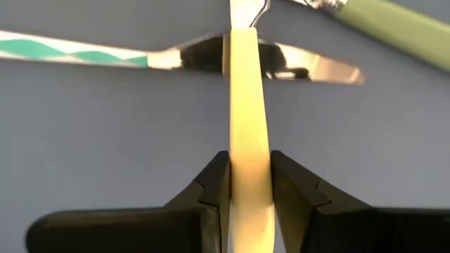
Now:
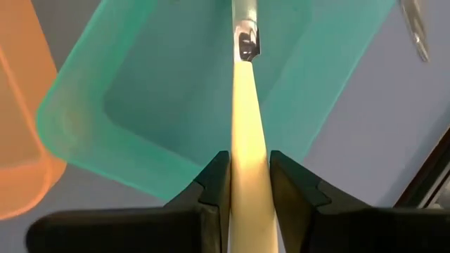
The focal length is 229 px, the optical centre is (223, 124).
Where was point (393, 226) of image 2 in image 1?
on the gripper
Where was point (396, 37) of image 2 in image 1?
out of view
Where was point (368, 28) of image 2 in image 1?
out of view
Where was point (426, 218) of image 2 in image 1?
on the gripper
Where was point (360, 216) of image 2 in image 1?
on the gripper
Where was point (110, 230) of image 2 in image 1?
on the gripper
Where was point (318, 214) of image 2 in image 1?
on the gripper
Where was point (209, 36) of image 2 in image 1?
out of view
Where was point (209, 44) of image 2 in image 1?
out of view
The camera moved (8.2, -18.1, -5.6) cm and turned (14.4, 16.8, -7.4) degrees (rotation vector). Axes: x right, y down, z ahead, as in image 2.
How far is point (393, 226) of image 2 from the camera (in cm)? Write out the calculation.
Same point in image 1: it moves with the camera, so can't triangulate
Depth ≈ 3.4 cm
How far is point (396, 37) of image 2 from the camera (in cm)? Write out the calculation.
Same point in image 1: out of view, so can't triangulate
Depth ≈ 23.4 cm
